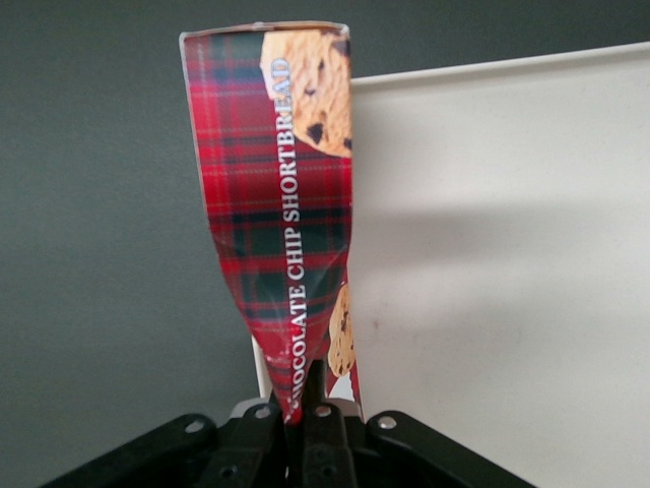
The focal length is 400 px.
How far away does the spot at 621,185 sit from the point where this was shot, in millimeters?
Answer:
~207mm.
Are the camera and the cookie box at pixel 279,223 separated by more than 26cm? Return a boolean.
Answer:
False
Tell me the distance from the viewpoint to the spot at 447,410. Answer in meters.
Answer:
~0.233m.
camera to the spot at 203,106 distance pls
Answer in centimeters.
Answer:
~9.6cm.
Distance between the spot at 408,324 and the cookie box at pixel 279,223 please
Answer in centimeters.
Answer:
~14.4cm.
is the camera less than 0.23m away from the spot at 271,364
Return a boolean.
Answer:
True
